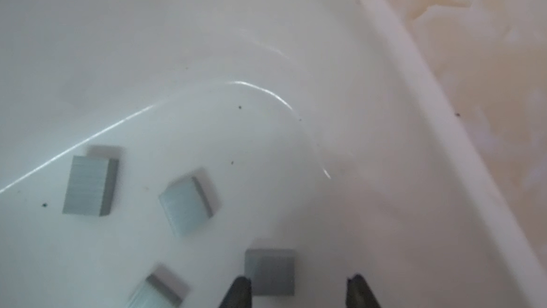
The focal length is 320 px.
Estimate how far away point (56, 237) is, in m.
0.108
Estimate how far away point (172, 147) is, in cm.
11.5
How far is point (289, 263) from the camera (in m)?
0.109
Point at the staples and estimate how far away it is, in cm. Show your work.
Location: (89, 186)
Opposite edges: (68, 182), (114, 189)
Apparent span = sqrt((114 - 68)^2 + (189 - 182)^2) = 47 px
True span ≈ 1.5 cm
Distance from the camera = focal length * true span / apparent span = 320 * 1.5 / 47 = 10.2 cm
